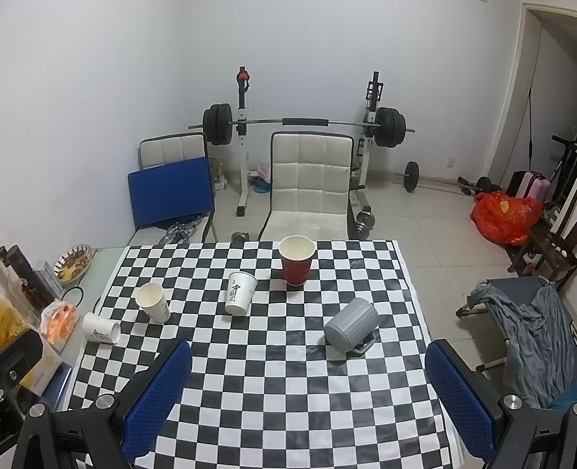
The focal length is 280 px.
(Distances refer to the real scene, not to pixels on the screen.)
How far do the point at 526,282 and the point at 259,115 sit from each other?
2286mm

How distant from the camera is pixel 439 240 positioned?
1.953 meters

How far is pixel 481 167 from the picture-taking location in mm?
2444

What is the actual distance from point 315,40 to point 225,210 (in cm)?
152.2

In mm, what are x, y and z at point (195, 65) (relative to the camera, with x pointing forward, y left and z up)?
(1831, 742, 1333)

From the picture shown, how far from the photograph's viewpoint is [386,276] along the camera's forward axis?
0.739 m

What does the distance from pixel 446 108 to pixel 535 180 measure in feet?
3.532

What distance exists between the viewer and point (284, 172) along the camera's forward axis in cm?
136.9

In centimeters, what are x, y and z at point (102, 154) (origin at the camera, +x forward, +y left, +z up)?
(103.2, 83.5, 37.8)

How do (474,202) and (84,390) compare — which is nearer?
(84,390)

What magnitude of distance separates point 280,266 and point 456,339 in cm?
119.9

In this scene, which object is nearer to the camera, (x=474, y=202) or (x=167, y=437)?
(x=167, y=437)

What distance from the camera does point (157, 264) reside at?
0.776 metres

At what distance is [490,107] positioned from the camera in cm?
200.5

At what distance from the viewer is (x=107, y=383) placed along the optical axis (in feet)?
1.578

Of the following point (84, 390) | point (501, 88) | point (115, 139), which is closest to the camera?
point (84, 390)

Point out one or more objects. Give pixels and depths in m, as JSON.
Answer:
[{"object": "white paper cup", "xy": [101, 329], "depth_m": 0.534}, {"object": "checkered table", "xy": [291, 389], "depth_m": 0.504}, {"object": "grey ribbed mug", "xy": [350, 325], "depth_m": 0.541}, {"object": "barbell rack", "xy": [305, 122], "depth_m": 1.934}, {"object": "red cup", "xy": [296, 260], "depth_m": 0.650}]

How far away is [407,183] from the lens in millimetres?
2480
